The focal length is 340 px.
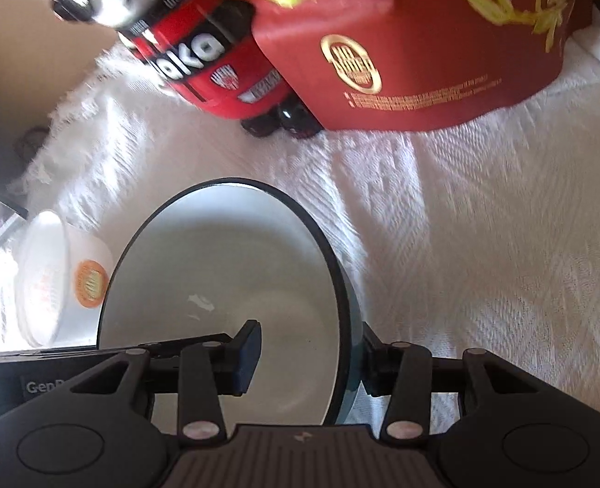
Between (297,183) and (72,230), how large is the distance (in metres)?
0.219

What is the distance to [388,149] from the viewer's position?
0.732 feet

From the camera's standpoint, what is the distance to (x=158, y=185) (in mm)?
306

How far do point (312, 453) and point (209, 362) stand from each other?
42 mm

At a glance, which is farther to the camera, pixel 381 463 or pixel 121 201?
pixel 121 201

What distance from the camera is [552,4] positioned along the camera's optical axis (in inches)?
4.59

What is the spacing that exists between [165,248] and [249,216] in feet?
0.154

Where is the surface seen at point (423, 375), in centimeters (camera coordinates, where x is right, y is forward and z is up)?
(3.0, 7.6, -3.2)

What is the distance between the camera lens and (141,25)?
0.145 meters

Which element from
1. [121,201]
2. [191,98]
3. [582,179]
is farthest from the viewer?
[121,201]

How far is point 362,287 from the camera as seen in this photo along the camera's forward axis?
20.4cm

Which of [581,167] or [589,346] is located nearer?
[589,346]

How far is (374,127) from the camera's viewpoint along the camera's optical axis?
227 millimetres

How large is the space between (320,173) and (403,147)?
0.062 m

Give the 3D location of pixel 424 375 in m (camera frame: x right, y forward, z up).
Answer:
(0.030, 0.075, -0.032)

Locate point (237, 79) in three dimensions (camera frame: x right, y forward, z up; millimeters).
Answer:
(-38, 188, 98)

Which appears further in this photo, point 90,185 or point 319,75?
point 90,185

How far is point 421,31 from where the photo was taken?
0.130m

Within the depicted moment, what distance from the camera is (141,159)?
1.018 feet

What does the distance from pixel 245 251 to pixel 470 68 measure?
0.152 metres

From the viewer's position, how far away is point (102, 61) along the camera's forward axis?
27.7 cm

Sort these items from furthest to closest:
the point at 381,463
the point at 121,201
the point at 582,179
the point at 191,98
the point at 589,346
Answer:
the point at 121,201, the point at 191,98, the point at 582,179, the point at 589,346, the point at 381,463

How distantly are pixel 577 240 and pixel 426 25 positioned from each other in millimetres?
140
